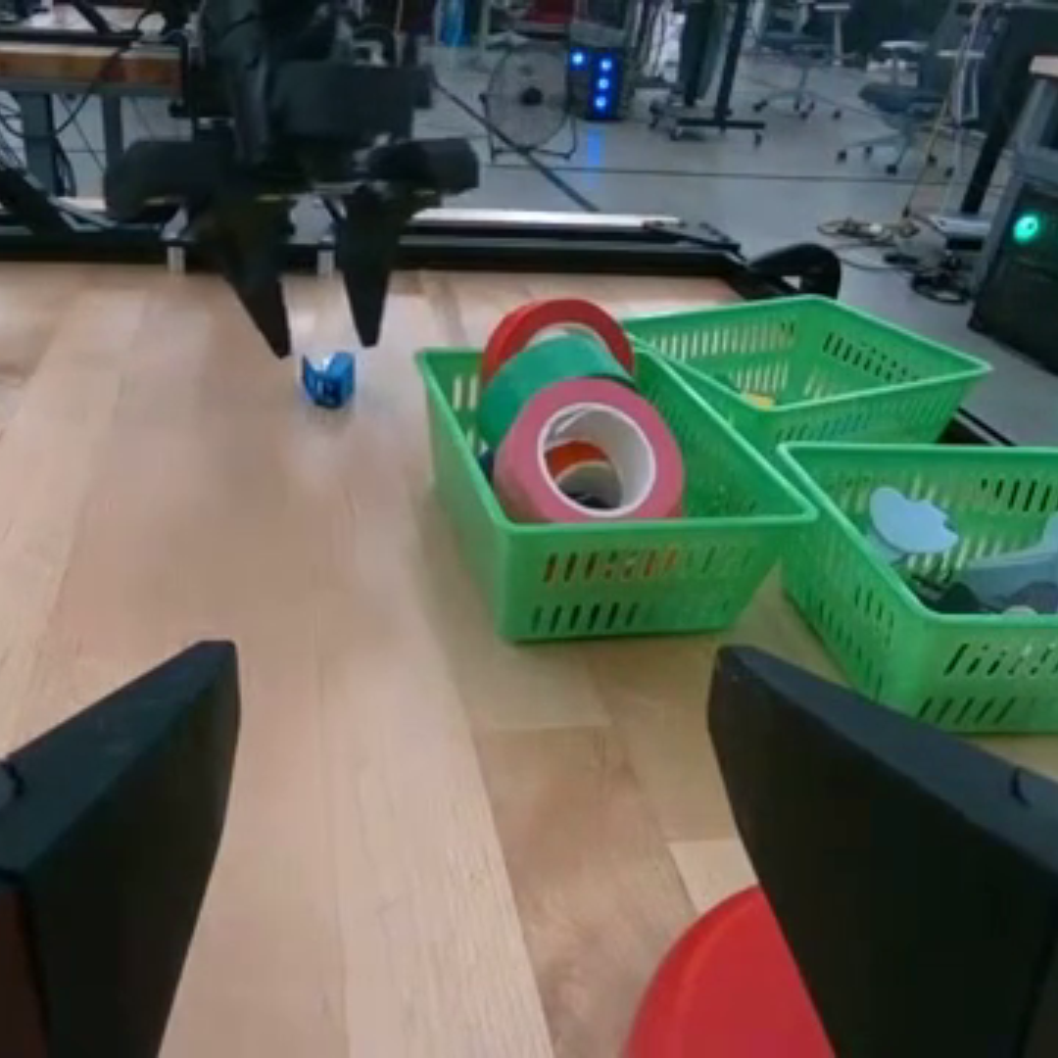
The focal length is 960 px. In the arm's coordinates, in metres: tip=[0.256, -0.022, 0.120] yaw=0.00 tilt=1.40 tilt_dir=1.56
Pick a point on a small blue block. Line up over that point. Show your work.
Small blue block: at (327, 377)
Spot straight below the gripper: below the image
Offset right in the image ≈ -0.043 m
Offset up in the image ≈ 0.385 m
Image right, in the arm's axes = (cos(yaw), sin(yaw)) = (cos(0.00), sin(0.00)) = (1.000, 0.000)
Image up, in the arm's axes = (-sin(yaw), cos(yaw)) = (0.000, 1.000)
Move = offset right · image right + offset up · image up = -0.043 · (1.000, 0.000) + 0.385 · (0.000, 1.000) = (-0.043, 0.385) m
Goal = tip + move = (0.256, -0.022) + (-0.043, 0.385) = (0.213, 0.363) m
Distance to move = √((-0.043)² + 0.385²) = 0.387 m
Lined up already (within 0.02 m)? 0.387 ≥ 0.02, so no
